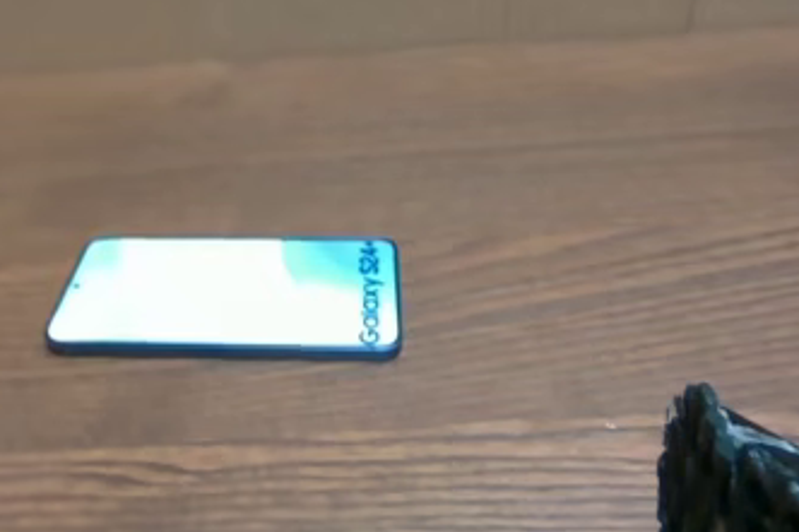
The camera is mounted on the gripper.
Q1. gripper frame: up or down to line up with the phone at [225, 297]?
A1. It's down in the gripper's frame.

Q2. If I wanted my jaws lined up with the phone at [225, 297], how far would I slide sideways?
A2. Probably 3.6cm to the left.

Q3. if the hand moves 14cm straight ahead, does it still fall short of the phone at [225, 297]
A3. Yes.

